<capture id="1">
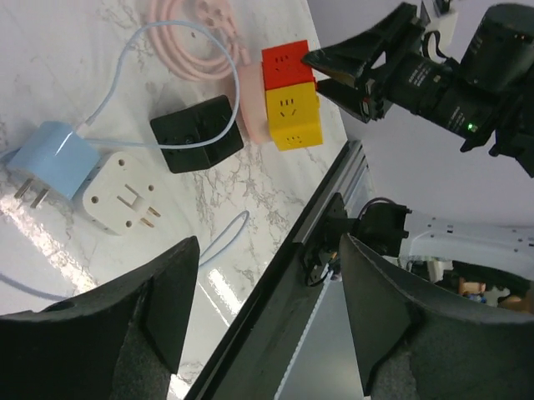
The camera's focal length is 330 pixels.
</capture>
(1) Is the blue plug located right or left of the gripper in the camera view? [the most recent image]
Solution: left
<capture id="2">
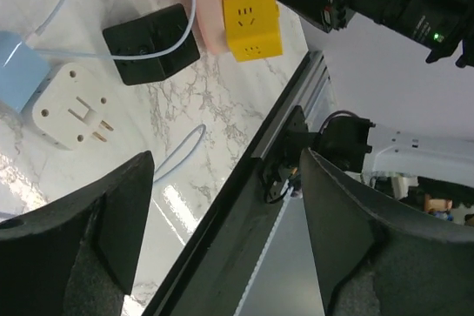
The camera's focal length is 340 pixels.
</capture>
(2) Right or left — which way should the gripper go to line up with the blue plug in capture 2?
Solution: left
